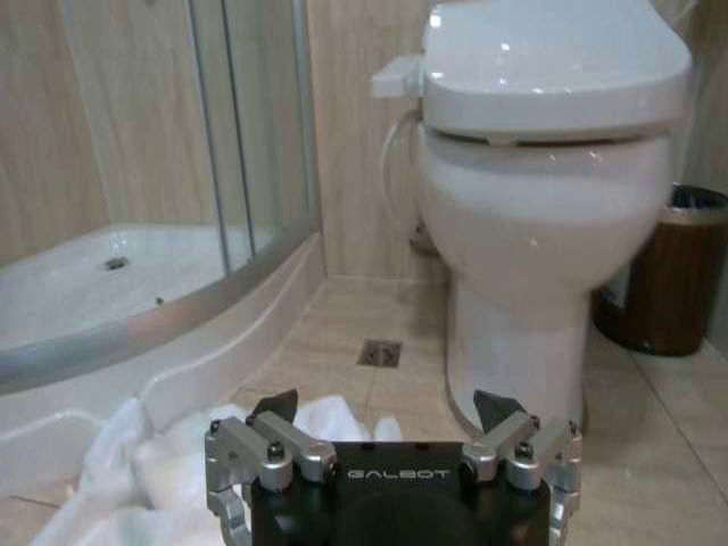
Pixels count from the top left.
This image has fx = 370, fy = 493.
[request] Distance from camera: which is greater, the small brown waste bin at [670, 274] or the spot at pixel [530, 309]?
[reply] The small brown waste bin at [670, 274], I'd say.
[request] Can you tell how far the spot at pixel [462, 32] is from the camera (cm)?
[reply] Around 61.9 centimetres.
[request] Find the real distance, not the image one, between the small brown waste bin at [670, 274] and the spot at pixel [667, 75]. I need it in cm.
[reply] Straight line: 51.2 centimetres.
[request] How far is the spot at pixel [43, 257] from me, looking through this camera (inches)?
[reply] It's 46.8 inches away.
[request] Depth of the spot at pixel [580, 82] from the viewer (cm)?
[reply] Around 39.6 centimetres.
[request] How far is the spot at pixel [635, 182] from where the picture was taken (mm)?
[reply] Close to 416 millimetres.
